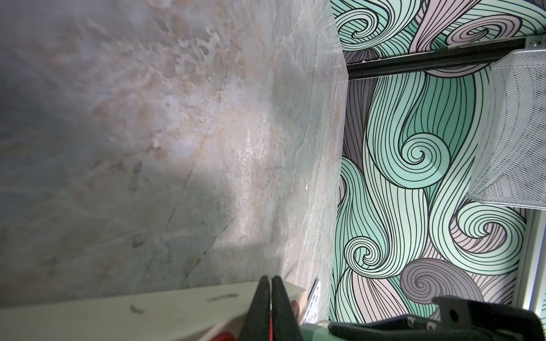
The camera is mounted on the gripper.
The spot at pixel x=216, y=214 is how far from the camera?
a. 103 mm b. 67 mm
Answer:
a
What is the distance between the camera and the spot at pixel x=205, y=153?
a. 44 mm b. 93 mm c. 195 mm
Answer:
b
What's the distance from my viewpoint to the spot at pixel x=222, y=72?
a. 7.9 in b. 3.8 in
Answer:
b
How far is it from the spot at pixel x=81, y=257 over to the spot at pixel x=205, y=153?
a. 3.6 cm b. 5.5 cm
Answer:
b
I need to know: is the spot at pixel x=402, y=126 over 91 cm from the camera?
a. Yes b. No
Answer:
b
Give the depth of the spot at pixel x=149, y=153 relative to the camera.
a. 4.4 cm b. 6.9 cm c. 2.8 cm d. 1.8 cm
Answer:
b
